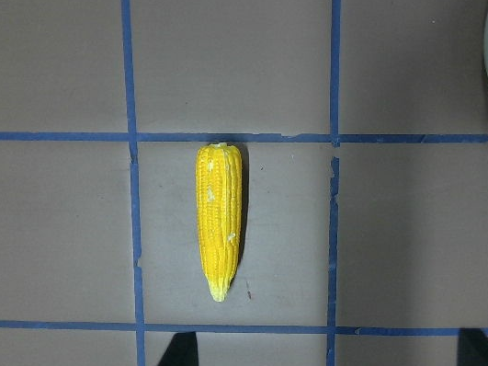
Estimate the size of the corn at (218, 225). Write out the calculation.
Physical span ≈ 18.3 cm
Opposite edges: (218, 143), (218, 301)
Apparent span = 301 − 143 = 158 px
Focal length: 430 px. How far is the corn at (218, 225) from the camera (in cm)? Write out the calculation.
Distance from the camera = focal length × physical span / apparent span = 430 × 18.3 / 158 = 49.8 cm
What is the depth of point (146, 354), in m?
0.539
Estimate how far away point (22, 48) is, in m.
0.488
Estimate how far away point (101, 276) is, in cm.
52.5
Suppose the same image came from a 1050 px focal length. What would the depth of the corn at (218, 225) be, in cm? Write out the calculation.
Distance from the camera = focal length × physical span / apparent span = 1050 × 18.3 / 158 = 121.6 cm
